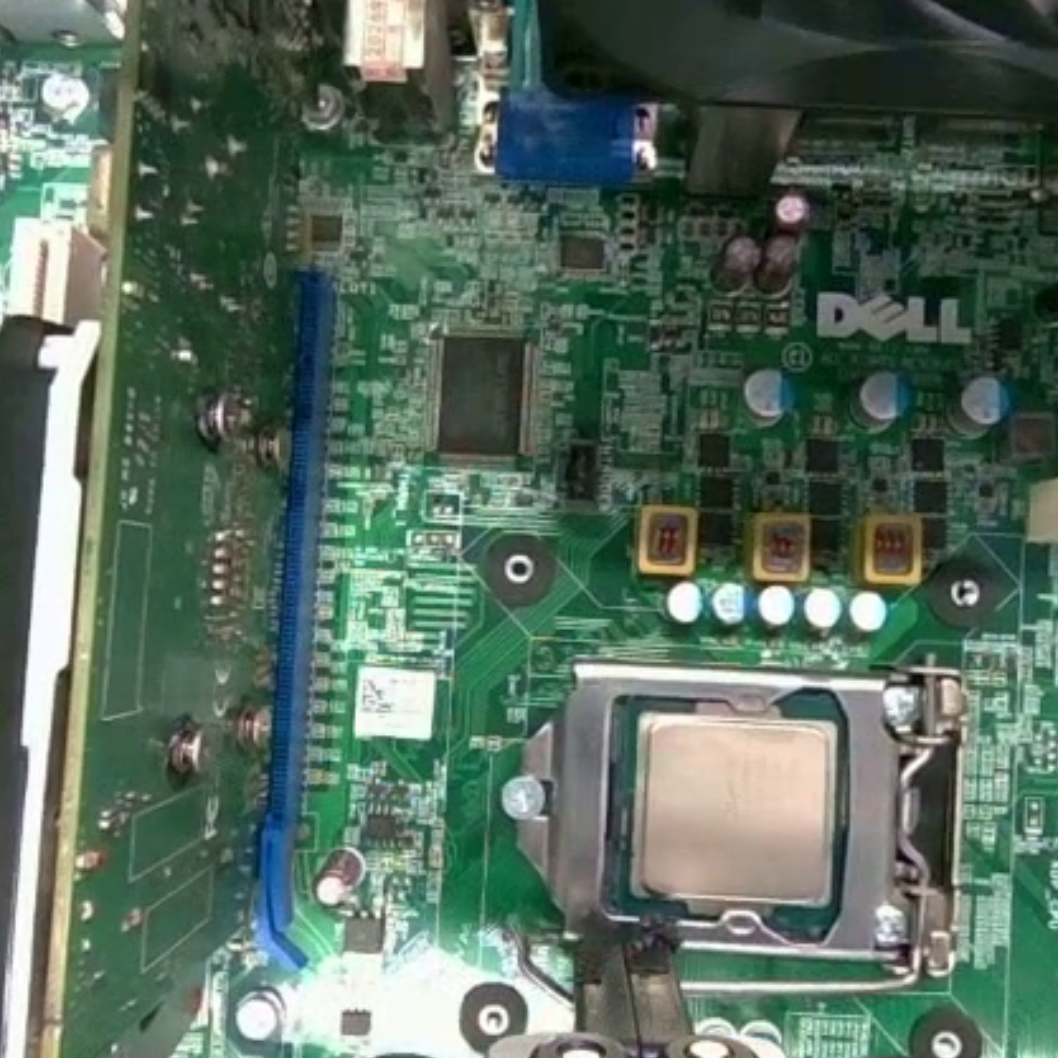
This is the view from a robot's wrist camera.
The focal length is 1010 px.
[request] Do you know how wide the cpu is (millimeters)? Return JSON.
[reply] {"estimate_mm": 31}
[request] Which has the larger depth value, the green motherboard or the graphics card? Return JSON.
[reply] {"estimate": "green motherboard"}
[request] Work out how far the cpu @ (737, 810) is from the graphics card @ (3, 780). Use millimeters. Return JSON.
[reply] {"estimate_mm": 107}
